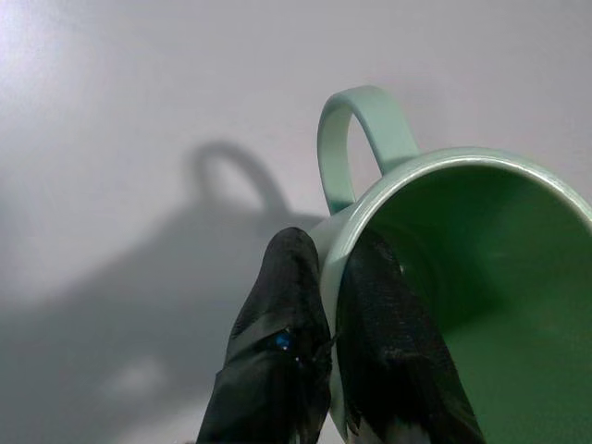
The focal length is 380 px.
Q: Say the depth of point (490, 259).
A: approx. 12.3 centimeters
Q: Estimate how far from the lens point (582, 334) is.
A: approx. 10.4 centimeters
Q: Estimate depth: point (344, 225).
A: approx. 8.1 centimeters
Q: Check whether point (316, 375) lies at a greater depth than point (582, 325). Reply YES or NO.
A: NO
